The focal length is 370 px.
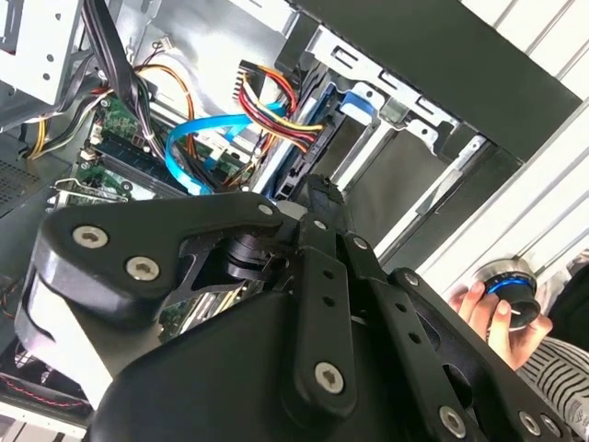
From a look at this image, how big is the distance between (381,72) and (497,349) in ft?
1.157

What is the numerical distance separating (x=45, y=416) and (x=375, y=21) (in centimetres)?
39.6

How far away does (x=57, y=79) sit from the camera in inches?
7.06

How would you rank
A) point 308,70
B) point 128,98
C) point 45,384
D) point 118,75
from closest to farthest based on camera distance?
point 118,75 < point 128,98 < point 308,70 < point 45,384

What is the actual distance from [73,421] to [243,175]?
0.889 ft

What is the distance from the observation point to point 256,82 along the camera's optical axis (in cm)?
20.2

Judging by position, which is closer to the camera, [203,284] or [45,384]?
[203,284]

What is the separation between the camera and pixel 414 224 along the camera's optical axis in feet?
0.676

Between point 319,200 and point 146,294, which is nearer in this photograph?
point 146,294

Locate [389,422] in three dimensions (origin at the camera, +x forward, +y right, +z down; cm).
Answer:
(6.8, 1.8, 3.8)

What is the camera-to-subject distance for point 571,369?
2.094ft

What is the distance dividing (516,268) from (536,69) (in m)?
0.323

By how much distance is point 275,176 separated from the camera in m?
0.219

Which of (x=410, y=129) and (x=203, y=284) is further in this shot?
(x=410, y=129)

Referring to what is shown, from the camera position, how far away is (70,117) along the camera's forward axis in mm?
343

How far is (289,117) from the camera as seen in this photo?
0.255 metres

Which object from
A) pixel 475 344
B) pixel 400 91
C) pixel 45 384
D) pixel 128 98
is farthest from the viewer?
pixel 45 384

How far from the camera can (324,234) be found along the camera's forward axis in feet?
0.384

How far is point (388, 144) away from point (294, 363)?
30.9 centimetres

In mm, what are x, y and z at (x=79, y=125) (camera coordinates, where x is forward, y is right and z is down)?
(336, -198, -87)

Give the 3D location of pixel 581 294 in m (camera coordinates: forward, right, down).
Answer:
(0.666, 0.533, 0.138)

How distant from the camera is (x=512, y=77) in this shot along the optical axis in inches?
6.32
